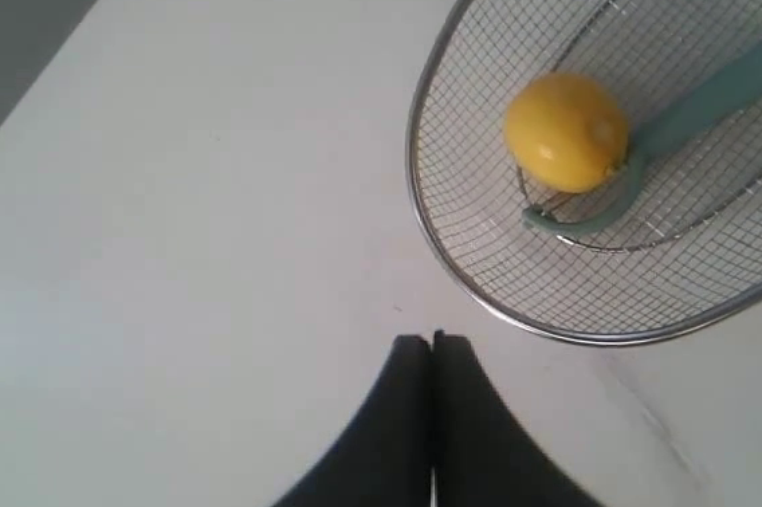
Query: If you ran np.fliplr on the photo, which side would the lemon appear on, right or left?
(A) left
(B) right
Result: A
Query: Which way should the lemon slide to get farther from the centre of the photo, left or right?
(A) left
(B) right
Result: B
